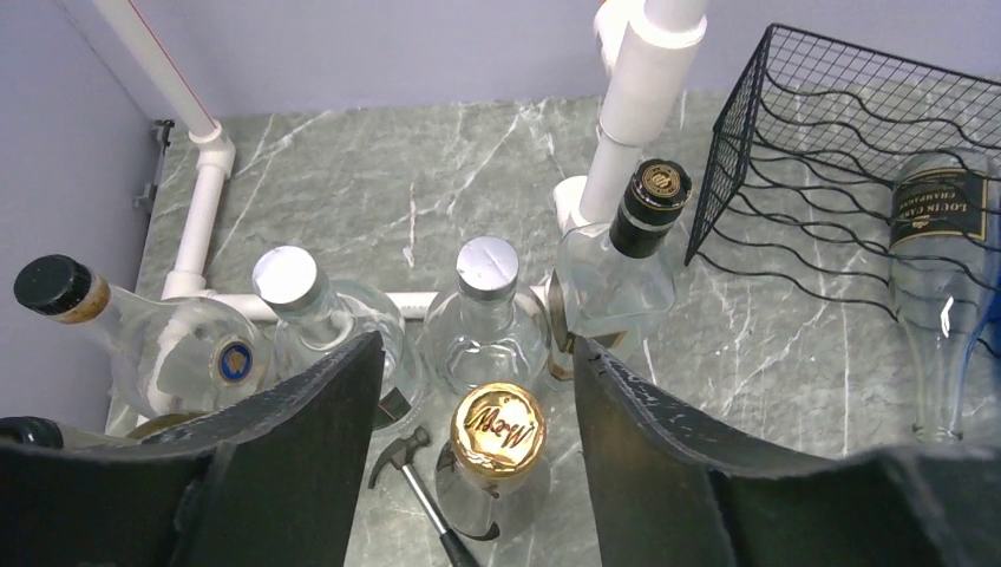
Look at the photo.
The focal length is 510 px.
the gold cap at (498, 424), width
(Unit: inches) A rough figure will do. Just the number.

1

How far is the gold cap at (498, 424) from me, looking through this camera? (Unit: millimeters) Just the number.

150

